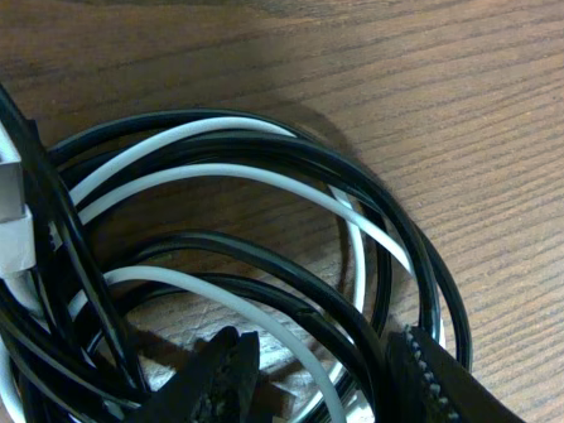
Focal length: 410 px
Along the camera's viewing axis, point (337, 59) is 0.118 metres out.
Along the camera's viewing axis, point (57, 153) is 0.101 metres out.
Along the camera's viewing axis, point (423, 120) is 0.125 metres out.
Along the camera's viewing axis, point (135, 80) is 0.108 metres out.
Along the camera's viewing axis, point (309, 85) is 0.117 metres out.
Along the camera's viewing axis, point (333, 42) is 0.117 metres out.
